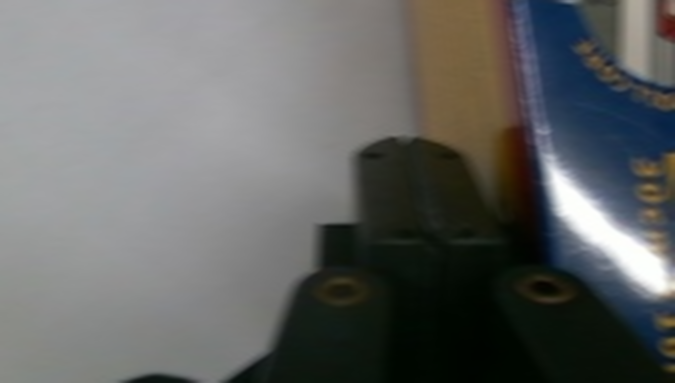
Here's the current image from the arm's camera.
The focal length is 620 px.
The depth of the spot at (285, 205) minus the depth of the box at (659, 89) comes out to 1.5in.
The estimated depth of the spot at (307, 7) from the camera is 5.2in.
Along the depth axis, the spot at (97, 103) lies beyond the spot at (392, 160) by 1.2in.
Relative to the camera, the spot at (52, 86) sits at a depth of 5.0in.
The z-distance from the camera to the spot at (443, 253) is 3.0in.
